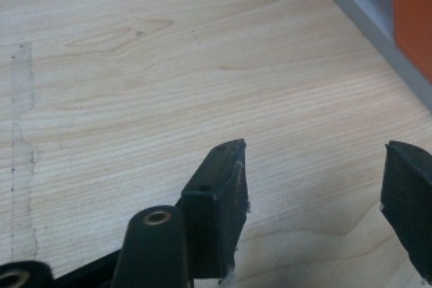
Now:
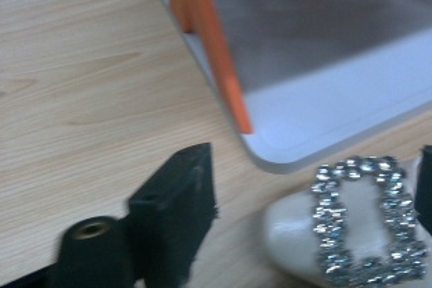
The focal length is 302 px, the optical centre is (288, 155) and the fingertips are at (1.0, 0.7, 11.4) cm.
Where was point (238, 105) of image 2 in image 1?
out of view
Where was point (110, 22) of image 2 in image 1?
out of view
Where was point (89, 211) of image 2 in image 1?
[265, 165]
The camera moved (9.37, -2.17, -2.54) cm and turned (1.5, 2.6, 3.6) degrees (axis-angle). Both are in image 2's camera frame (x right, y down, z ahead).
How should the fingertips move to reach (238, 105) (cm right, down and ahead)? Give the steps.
In image 1: out of view, so can't triangulate
Depth ≈ 17.4 cm
Right of the camera = (x - centre x) × depth / focal length = (238 - 288) × 17.4 / 302 = -2.9 cm
Down from the camera = (y - centre y) × depth / focal length = (105 - 155) × 17.4 / 302 = -2.9 cm
Offset = (right, down, depth) - fingertips = (-2.9, -2.9, 17.4) - (1.0, 0.7, 11.4) = (-3.9, -3.6, 6.0) cm
Is that point where the fingertips would close? no
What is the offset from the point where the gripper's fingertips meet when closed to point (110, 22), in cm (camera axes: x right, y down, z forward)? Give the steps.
In image 1: out of view, so can't triangulate
Depth ≈ 25.3 cm
Right of the camera ≈ -15.1 cm
Down from the camera ≈ -11.3 cm
Offset = (right, down, depth) - fingertips = (-15.1, -11.3, 25.3) - (1.0, 0.7, 11.4) = (-16.1, -12.0, 13.9) cm
Is that point where the fingertips would close? no
